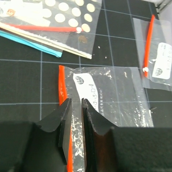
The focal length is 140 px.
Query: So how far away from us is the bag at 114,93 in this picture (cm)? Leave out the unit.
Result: 39.9
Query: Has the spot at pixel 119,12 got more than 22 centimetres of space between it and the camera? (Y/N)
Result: Y
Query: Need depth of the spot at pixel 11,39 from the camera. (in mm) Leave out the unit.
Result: 345
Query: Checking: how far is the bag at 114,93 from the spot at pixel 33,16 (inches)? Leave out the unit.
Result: 12.2
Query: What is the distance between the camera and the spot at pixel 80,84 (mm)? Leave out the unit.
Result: 372
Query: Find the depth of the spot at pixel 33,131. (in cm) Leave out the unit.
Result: 4.0
